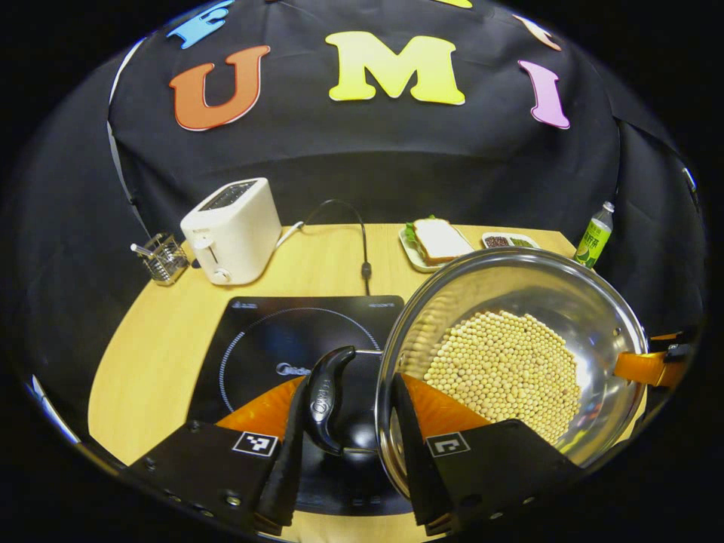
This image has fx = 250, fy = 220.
| pixel (363,228) depth estimate | 53.9cm |
| pixel (209,276) range from camera | 39.6cm |
| depth to pixel (280,259) | 48.8cm |
| distance from camera to pixel (449,200) | 62.2cm |
| Euclidean distance pixel (209,276) to pixel (280,259) | 15.6cm |
| Euclidean distance pixel (470,394) to pixel (363,228) | 45.2cm |
| estimated depth of pixel (452,408) | 8.8cm |
| camera range to pixel (470,394) | 15.4cm |
